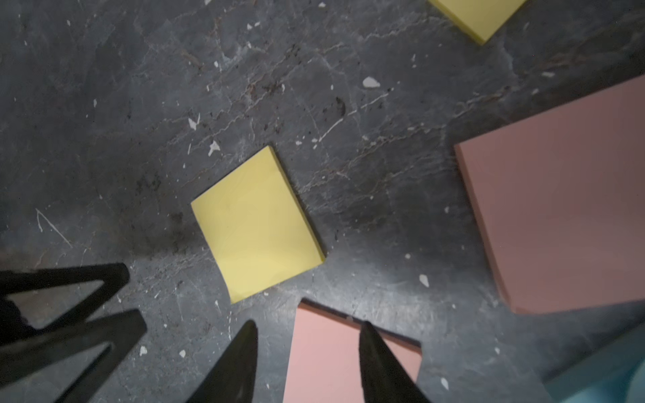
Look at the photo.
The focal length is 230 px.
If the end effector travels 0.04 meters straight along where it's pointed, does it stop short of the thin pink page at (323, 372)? No
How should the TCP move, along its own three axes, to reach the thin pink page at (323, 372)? 0.008 meters right / 0.076 meters down / 0.026 meters forward
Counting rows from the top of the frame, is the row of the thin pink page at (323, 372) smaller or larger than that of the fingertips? Larger
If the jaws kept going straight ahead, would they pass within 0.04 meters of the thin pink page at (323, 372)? No
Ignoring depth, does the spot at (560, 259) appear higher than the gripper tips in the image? Yes
